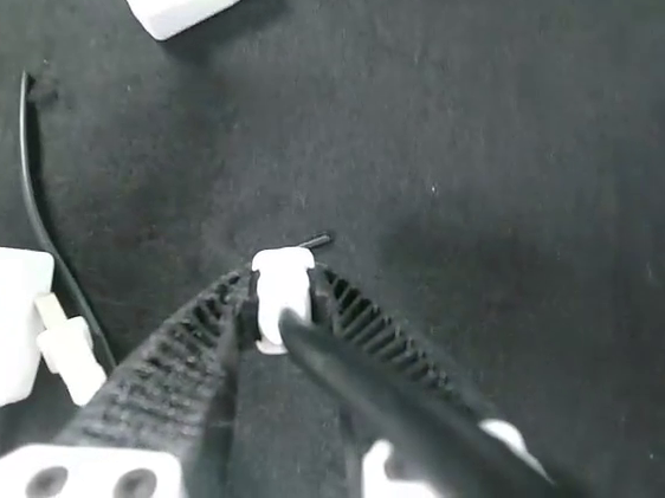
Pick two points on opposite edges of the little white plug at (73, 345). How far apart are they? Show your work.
Physical size ≈ 1.7 cm
Opposite edges: (44, 359), (90, 338)
Size in the image = √((90 - 44)² + (359 - 338)²) = 51 px
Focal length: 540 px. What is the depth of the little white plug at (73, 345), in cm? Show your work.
Depth = focal length × physical size / size in the image = 540 × 1.7 / 51 = 18.0 cm
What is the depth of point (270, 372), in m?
0.180
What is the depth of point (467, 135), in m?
0.189
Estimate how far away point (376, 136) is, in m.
0.191
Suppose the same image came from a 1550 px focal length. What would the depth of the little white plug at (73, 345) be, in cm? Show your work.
Depth = focal length × physical size / size in the image = 1550 × 1.7 / 51 = 51.7 cm
